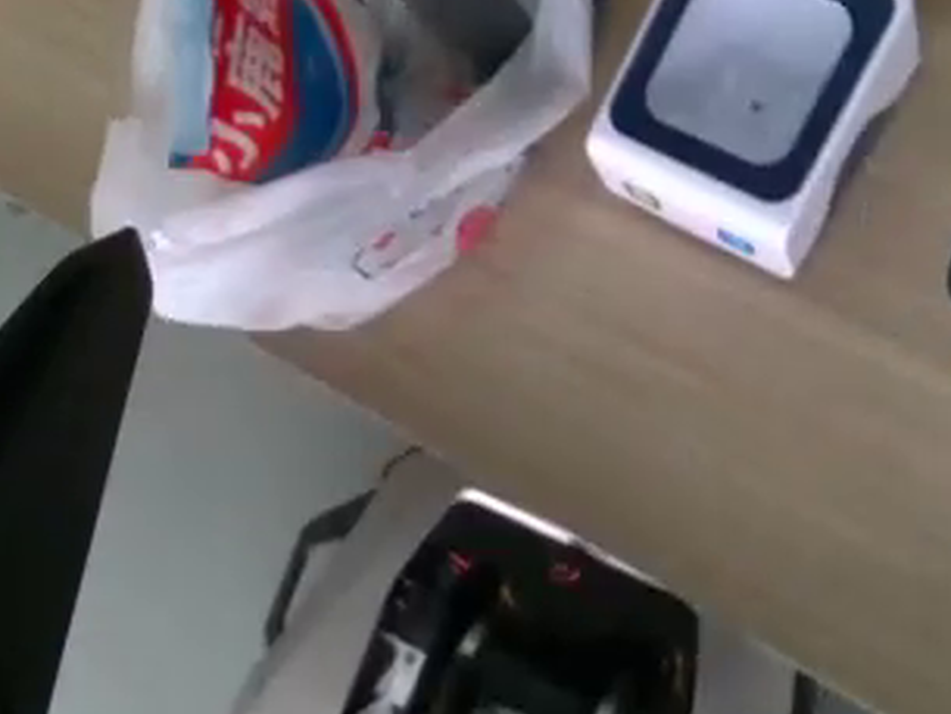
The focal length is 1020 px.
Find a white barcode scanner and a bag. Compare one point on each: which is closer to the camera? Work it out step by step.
White barcode scanner: pixel (768, 67), depth ≈ 38.8 cm
Bag: pixel (291, 238), depth ≈ 44.0 cm
Compare the depths: 38.8 < 44.0
Answer: white barcode scanner
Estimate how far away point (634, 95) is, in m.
0.410
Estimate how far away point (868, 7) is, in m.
0.376
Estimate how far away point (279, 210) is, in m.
0.434
